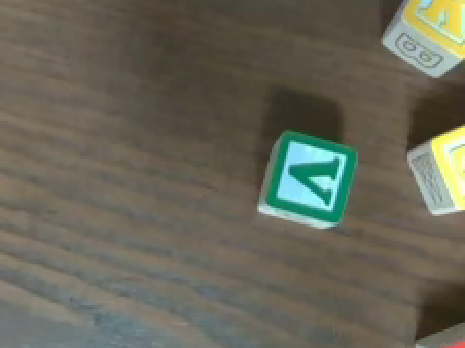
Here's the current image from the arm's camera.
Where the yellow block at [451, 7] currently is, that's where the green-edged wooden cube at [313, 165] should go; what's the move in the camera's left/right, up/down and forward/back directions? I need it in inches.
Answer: 2.2 right; 2.5 up; 0.1 forward
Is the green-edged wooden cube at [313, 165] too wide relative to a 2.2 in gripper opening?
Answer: no
